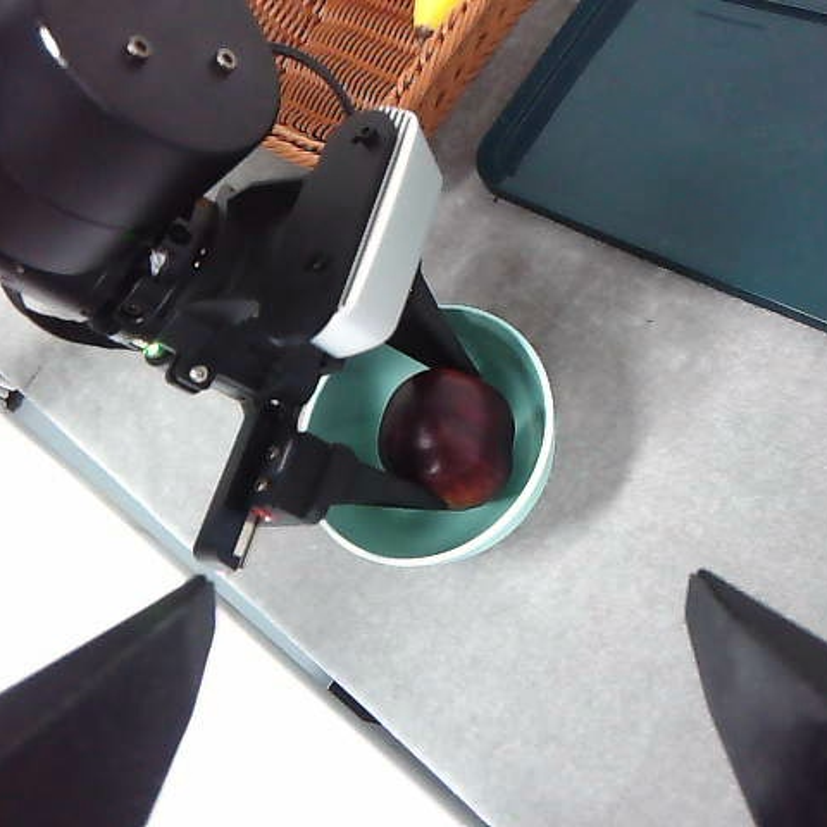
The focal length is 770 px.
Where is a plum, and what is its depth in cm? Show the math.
Position in the image: (447, 433)
Endpoints: (390, 398), (510, 469)
Size in the image = sqrt((510 - 390)^2 + (469 - 398)^2) = 139 px
Real size ≈ 5.9 cm
Distance = focal length * real size / size in the image = 770 * 5.9 / 139 = 32.7 cm
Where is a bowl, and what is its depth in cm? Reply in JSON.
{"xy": [534, 390], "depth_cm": 33.2}
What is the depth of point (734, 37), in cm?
40.9
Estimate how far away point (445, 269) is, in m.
0.430
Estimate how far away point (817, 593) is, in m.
0.308
